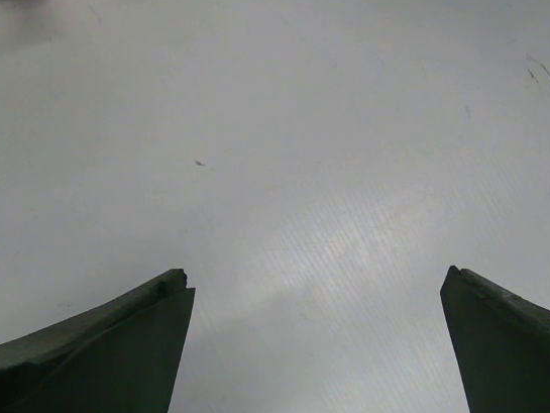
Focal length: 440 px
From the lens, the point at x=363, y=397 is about 31.0 centimeters away.
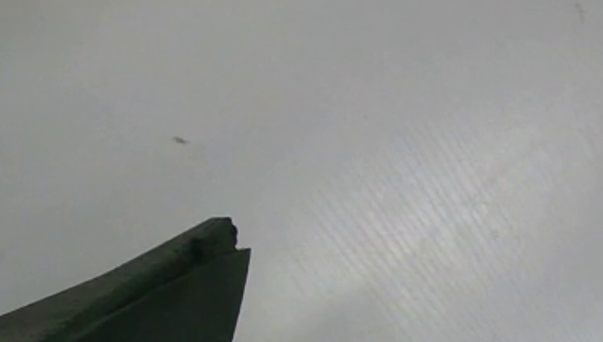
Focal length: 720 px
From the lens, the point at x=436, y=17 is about 38.2 centimeters away.
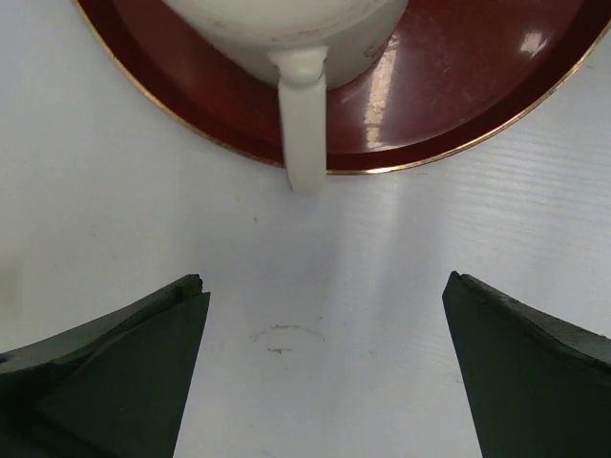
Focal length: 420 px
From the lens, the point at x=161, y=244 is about 26.2 centimeters away.
